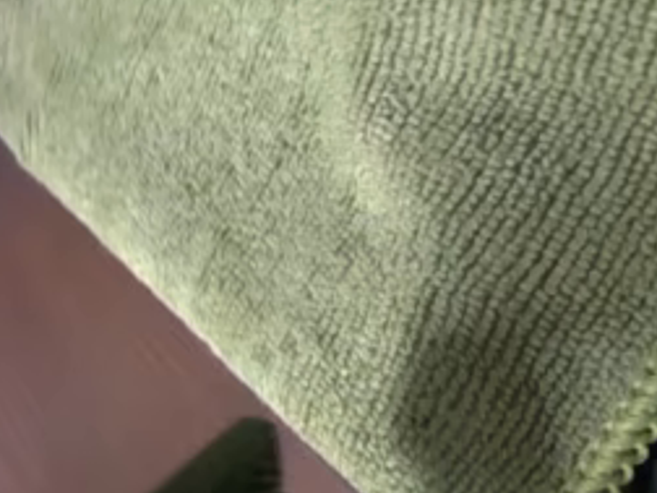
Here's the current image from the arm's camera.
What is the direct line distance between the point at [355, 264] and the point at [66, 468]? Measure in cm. The direct distance between the point at [355, 264] and the point at [66, 468] works out to 17.1 cm.
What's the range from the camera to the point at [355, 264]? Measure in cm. The depth of the point at [355, 264] is 11.3 cm.
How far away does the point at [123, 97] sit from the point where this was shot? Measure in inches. In this image, the depth of the point at [123, 97] is roughly 6.4 in.
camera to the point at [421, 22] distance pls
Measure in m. The estimated depth of the point at [421, 22] from the camera is 0.098 m.
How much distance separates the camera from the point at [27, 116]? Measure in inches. Looking through the camera, the point at [27, 116] is about 7.5 in away.
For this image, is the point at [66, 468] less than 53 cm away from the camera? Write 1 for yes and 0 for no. 1
